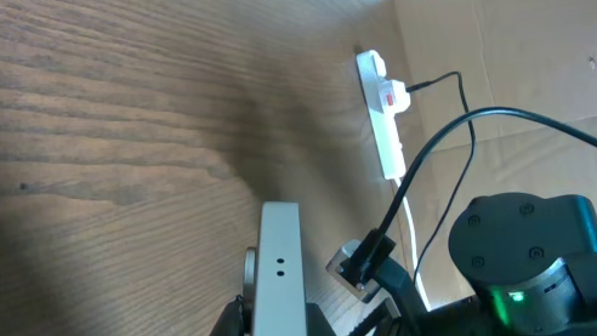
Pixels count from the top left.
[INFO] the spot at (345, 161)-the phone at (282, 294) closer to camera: The phone at (282, 294).
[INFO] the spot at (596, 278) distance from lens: 7.1 inches.
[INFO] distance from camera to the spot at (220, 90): 12.3 inches.
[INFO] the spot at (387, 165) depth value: 25.6 inches.
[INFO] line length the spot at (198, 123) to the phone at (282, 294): 8.6 inches.
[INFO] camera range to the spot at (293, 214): 4.4 inches.
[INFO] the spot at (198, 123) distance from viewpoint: 11.1 inches.
